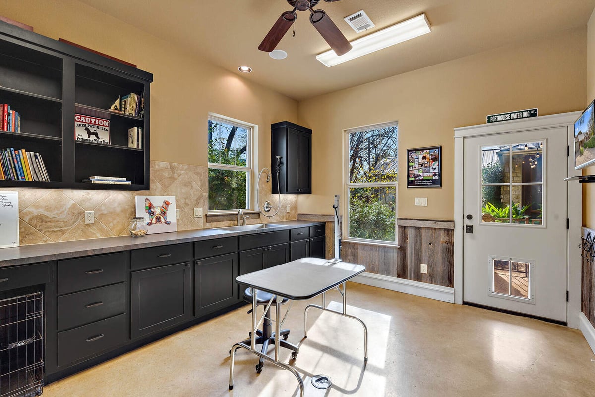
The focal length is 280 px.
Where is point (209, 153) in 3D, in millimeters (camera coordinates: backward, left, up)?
(-3752, 1168, 605)

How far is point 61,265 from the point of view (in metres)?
1.96

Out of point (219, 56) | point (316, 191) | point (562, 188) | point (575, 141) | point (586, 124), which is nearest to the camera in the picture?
point (586, 124)

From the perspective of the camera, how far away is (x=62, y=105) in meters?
2.27

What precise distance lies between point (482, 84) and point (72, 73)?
4.20 meters

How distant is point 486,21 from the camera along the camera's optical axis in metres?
2.75

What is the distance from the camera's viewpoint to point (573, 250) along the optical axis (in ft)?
9.34

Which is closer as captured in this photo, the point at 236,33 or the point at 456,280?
the point at 236,33

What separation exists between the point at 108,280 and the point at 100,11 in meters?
2.46

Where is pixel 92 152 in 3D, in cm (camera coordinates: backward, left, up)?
(-264, 192, 44)

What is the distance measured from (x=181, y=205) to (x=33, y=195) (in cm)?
128

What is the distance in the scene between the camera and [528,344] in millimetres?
2506

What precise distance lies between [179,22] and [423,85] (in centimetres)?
303

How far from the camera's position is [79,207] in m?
2.53

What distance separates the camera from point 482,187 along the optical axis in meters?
3.37

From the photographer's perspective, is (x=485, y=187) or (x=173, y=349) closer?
(x=173, y=349)

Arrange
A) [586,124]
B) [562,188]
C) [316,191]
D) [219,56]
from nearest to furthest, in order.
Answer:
1. [586,124]
2. [562,188]
3. [219,56]
4. [316,191]

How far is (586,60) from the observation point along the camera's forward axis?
282 cm

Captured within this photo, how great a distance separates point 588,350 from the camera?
2.41m

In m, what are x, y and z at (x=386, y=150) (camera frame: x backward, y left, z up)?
(-4.19, -1.33, 0.72)

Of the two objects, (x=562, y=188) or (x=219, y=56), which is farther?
(x=219, y=56)

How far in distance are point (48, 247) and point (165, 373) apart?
1.30 m

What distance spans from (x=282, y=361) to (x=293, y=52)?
3233 mm
